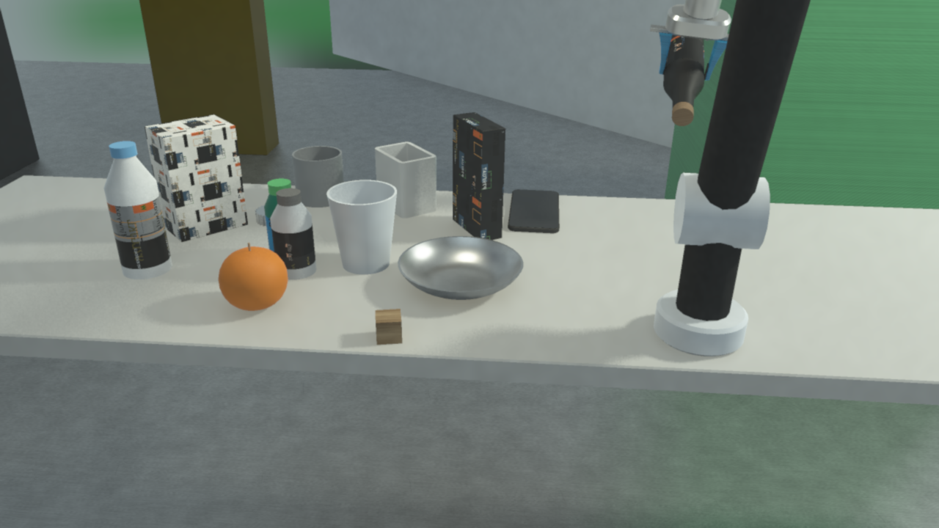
Query: What's the depth of the mug at (317, 173) in this frame? Answer in centimeters. Digits only.
Result: 115.5
Query: How far is the bowl at (460, 267) from where the picture was taken? Answer in centimeters. Digits only.
Result: 98.8
Query: Give me the depth of the bottle at (136, 215). Answer in centimeters. Digits only.
Result: 91.8
Query: For this image, is the camera closer to the spot at pixel (304, 216) or not, when compared with the spot at pixel (446, 185)? (Y/N)
Result: Y.
Query: From the camera's viewpoint, is the spot at pixel (543, 507) closer in than the spot at pixel (809, 389)? (Y/N)
Result: N.
Query: ok so the spot at pixel (337, 199) and the spot at pixel (586, 145), which one is further away from the camera in this shot
Result: spot at pixel (586, 145)
Query: I'd like the distance from the camera to the spot at pixel (368, 300). Answer in centimeters. Digits only.
Result: 91.3
